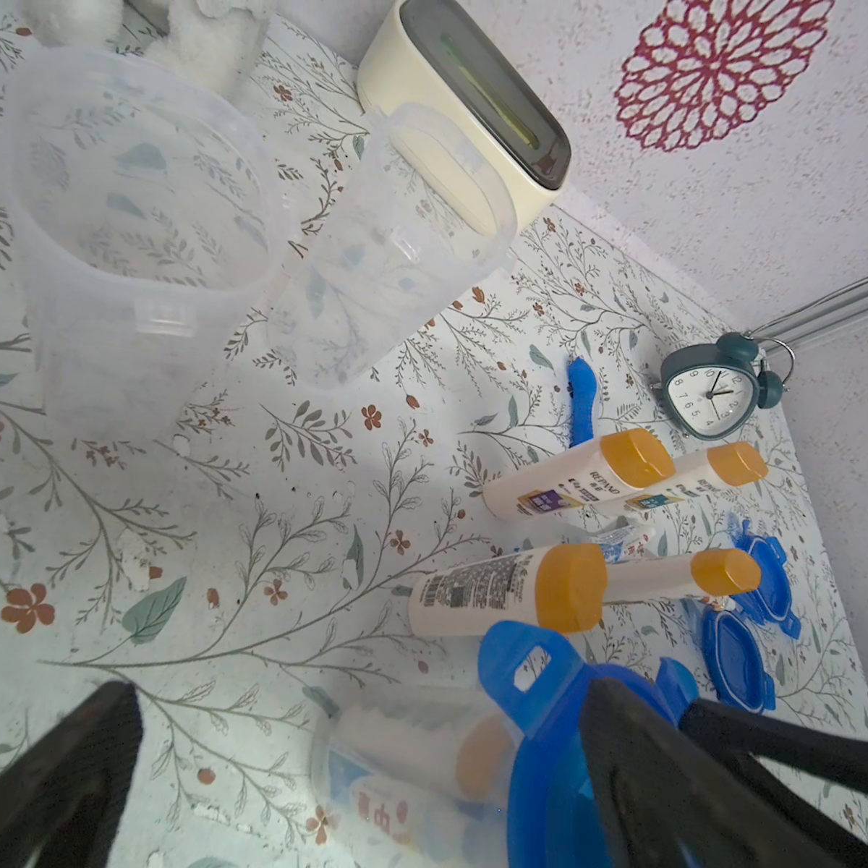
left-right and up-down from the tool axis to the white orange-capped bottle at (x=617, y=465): 14.2 centimeters to the right / 5.7 centimeters down
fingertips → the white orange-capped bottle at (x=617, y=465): 23.7 centimeters
